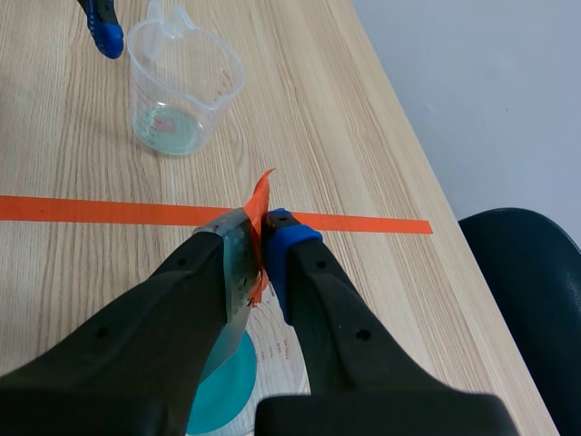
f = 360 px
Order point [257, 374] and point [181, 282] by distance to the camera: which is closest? Point [181, 282], it seems.
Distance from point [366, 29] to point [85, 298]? My estimate is 86 centimetres.
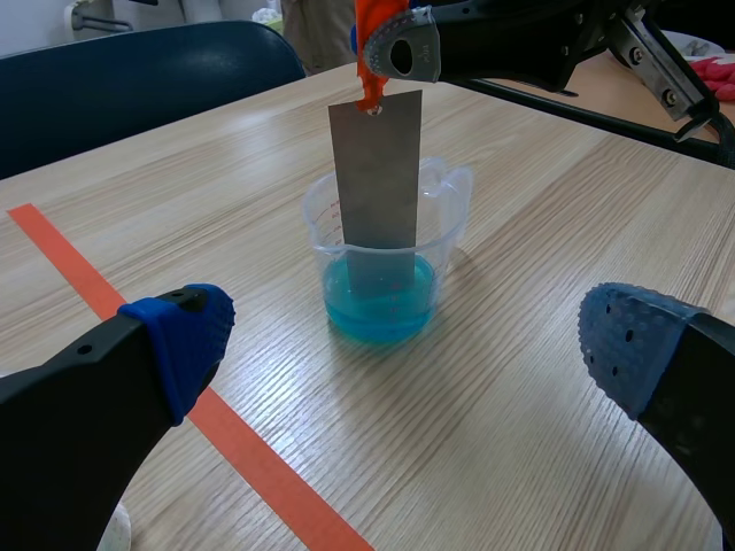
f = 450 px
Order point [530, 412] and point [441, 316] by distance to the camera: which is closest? Point [530, 412], it seems.
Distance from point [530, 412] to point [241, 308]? My estimate is 20 centimetres.
